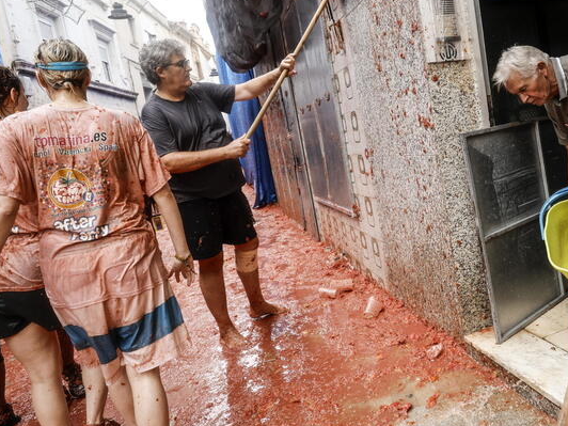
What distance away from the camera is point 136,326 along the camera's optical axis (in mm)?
2185

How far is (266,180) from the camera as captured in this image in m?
11.7

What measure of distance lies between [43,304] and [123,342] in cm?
70

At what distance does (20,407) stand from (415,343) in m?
2.91

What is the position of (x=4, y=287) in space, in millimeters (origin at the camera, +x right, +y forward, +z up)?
(-1418, 2610, -388)

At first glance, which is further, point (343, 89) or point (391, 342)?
point (343, 89)

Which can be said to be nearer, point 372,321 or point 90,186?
point 90,186

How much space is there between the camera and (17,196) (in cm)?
209

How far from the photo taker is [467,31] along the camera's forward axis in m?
2.52

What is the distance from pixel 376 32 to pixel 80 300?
2321 millimetres

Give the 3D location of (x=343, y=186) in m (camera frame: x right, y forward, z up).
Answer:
(0.61, 4.74, 0.27)

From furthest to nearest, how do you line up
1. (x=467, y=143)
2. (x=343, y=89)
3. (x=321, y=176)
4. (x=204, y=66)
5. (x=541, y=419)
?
1. (x=204, y=66)
2. (x=321, y=176)
3. (x=343, y=89)
4. (x=467, y=143)
5. (x=541, y=419)

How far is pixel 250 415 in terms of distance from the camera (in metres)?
2.76

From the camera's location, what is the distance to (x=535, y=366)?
2210mm

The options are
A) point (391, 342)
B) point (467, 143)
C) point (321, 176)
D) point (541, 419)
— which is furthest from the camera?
point (321, 176)

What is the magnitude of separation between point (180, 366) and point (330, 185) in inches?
101

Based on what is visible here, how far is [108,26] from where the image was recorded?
17927 mm

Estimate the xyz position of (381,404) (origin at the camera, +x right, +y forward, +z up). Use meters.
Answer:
(0.54, 2.50, -1.05)

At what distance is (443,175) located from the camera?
257 centimetres

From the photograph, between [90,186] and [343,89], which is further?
[343,89]

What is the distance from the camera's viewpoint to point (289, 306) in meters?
4.44

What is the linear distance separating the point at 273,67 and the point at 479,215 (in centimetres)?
527

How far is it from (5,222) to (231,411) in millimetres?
1617
